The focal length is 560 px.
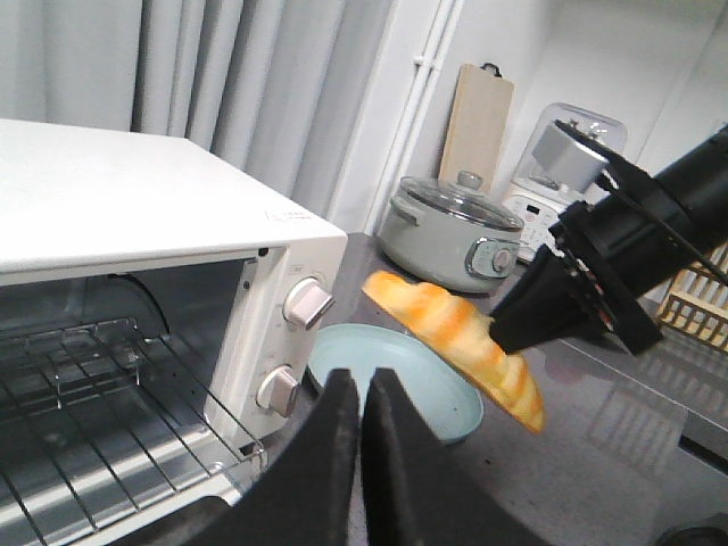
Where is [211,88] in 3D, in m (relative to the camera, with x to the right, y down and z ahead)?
(-0.202, -0.214, 0.742)

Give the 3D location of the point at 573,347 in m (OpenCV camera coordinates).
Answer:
(0.326, 0.151, 0.878)

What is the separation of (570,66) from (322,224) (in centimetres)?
127.0

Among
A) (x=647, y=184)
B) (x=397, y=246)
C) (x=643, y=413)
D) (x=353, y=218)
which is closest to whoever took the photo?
(x=647, y=184)

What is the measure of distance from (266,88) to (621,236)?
0.639 m

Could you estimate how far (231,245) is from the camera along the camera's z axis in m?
0.324

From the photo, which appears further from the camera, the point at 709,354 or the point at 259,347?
the point at 709,354

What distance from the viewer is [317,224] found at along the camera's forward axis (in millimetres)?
406

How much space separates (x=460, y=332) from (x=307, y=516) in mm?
311

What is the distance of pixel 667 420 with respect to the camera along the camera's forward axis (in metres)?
0.757

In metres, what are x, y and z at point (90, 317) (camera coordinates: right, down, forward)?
(-0.224, 0.055, 0.462)

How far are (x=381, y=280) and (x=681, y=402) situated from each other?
672 millimetres

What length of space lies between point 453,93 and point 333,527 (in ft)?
4.094

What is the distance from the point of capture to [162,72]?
2.173ft

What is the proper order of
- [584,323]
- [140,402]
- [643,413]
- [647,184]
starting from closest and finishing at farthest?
[647,184], [584,323], [140,402], [643,413]

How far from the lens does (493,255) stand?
94.5 centimetres

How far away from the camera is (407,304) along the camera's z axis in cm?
36.7

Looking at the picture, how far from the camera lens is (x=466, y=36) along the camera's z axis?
46.72 inches

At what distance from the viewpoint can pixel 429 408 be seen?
597mm

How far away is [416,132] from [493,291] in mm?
371

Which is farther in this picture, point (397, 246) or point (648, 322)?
point (397, 246)

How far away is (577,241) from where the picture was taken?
33.7cm

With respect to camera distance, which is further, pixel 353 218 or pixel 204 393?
pixel 353 218
